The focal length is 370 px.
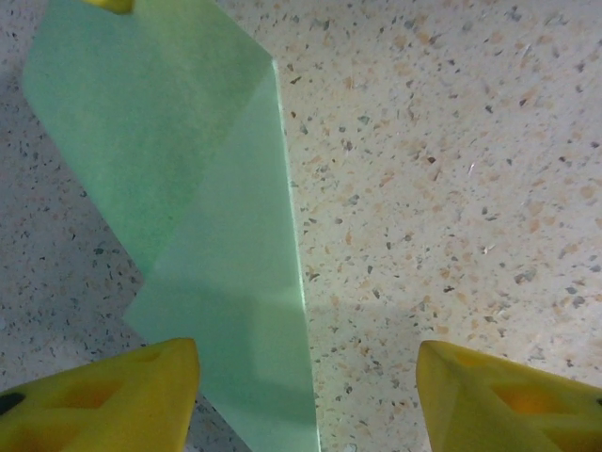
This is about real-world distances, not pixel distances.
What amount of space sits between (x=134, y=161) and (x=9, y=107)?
0.271 ft

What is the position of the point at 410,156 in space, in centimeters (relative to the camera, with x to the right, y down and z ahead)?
(3.5, -2.2, 11.7)

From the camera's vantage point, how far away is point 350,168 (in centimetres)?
12.3

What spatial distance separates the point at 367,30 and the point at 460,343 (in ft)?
0.35

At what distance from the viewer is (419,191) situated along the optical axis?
0.12m

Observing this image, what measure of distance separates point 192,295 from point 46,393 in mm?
76

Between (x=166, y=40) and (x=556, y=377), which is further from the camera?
(x=166, y=40)

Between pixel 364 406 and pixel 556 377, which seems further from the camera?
pixel 364 406

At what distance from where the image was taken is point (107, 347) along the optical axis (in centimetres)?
15.6

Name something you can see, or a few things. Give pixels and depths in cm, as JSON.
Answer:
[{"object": "paper", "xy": [189, 188], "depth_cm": 14.1}]

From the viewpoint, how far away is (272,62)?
13.2cm

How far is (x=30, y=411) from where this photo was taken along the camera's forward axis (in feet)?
0.20

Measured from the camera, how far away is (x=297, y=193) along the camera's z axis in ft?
0.42

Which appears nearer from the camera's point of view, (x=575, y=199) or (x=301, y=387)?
(x=575, y=199)

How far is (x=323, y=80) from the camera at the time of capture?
0.13 meters

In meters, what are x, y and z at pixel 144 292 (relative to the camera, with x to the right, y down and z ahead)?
(-0.064, 0.027, 0.150)

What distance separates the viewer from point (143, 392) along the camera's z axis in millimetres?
67

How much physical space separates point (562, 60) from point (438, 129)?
0.124 ft
